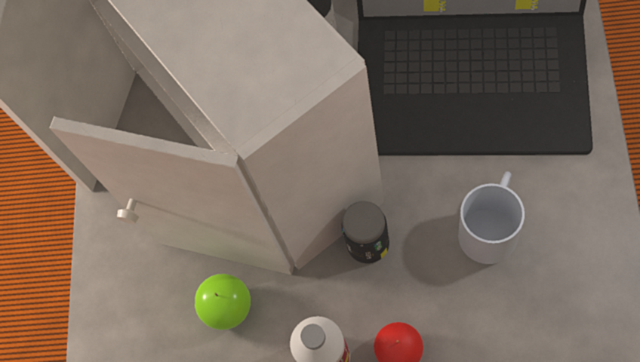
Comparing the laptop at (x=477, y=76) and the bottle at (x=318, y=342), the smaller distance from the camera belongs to the bottle.
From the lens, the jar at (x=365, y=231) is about 118 cm away.
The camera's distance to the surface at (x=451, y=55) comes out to 137 cm.
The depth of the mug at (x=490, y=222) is 127 cm.
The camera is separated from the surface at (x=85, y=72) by 127 cm.
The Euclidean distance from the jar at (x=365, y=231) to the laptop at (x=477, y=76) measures 33 cm.
